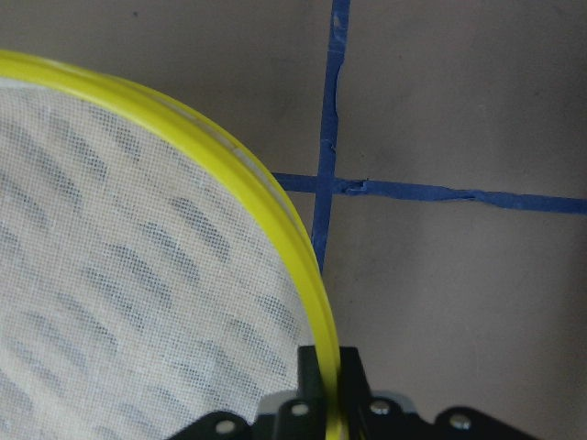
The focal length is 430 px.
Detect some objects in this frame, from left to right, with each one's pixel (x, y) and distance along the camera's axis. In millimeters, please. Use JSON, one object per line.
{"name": "blue tape", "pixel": [325, 181], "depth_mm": 254}
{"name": "blue tape", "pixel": [398, 191], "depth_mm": 258}

